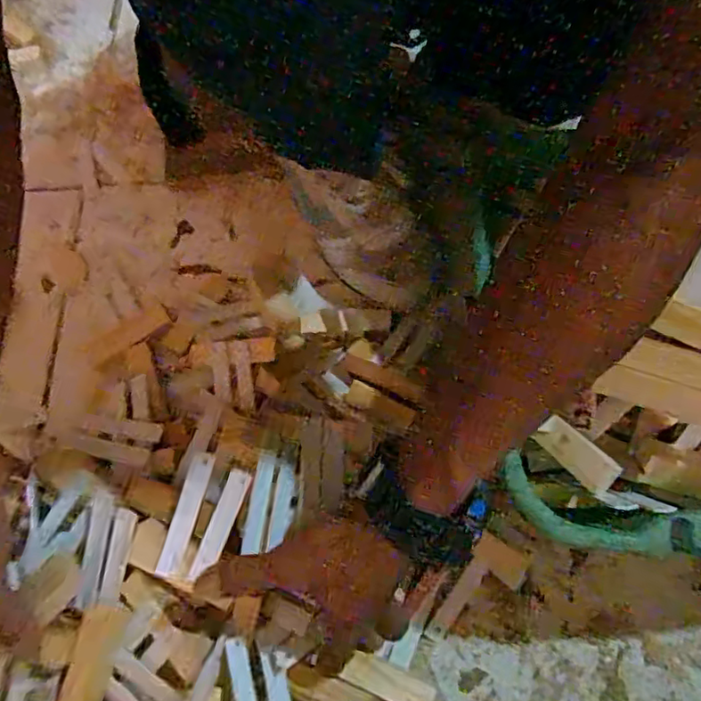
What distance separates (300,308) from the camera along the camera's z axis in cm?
50.7

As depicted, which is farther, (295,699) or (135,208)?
(135,208)

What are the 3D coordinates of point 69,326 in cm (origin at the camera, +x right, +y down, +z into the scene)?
(-25.6, -2.4, 54.6)

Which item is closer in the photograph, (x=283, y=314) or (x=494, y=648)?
(x=494, y=648)

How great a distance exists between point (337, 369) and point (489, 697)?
0.26 metres

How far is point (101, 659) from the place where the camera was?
15.65 inches

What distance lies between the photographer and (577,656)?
0.43 meters

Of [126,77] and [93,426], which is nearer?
[93,426]

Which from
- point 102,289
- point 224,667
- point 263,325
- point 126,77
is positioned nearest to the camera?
point 224,667

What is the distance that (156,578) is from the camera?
0.40 meters

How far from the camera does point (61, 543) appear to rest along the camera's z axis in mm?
422

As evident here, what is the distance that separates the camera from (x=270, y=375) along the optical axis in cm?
48.6

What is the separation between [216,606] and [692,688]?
0.34 metres

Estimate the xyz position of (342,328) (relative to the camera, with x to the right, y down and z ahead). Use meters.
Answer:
(-0.007, -0.020, 0.499)

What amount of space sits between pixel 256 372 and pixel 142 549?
0.15 m

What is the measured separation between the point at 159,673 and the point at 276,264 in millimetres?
315

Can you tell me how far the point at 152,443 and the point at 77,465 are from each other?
2.15 inches

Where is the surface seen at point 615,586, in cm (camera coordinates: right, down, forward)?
(19.7, 17.4, 44.2)

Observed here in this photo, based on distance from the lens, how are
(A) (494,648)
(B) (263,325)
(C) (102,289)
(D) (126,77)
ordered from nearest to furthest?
(A) (494,648)
(B) (263,325)
(C) (102,289)
(D) (126,77)

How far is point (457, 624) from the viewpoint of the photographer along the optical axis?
1.451 feet

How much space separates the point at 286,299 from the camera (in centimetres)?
51.1

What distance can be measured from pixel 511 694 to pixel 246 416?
0.908 feet

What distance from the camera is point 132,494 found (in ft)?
1.40
